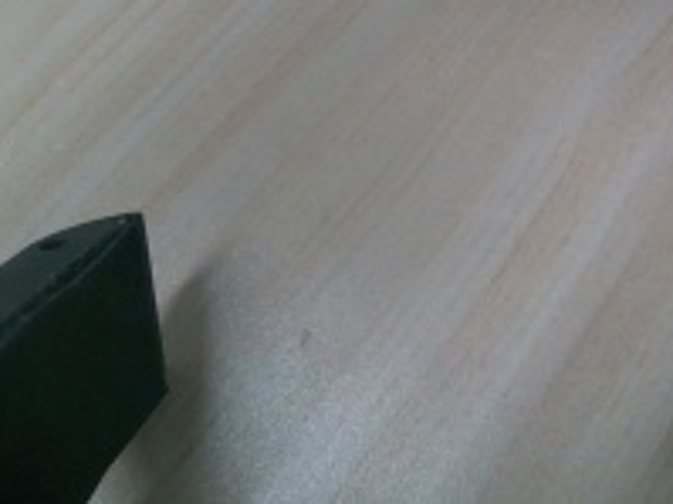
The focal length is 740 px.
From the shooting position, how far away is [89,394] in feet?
0.26

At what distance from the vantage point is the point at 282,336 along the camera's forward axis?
0.11 m

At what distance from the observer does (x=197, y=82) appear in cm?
12.6

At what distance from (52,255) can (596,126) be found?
0.08m

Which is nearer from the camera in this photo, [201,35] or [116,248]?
[116,248]

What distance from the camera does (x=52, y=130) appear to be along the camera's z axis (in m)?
0.13

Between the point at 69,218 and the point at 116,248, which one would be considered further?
the point at 69,218

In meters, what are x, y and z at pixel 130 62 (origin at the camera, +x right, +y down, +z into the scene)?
(-0.035, -0.033, 0.130)

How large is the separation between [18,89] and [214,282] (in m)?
0.05

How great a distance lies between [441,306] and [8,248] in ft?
0.21

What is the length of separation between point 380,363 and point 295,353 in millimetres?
12

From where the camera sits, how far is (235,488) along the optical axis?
0.10 m

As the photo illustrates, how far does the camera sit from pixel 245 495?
0.328ft

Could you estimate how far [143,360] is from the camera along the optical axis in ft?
0.29

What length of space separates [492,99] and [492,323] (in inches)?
1.51

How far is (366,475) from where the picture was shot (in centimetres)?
9.9

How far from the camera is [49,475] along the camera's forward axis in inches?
2.95

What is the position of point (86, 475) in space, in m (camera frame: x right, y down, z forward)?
(-0.025, 0.023, 0.081)

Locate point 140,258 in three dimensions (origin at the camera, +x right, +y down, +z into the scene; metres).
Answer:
(-0.022, 0.001, 0.088)

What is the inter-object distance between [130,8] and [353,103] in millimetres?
46

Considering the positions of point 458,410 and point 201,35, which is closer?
point 458,410
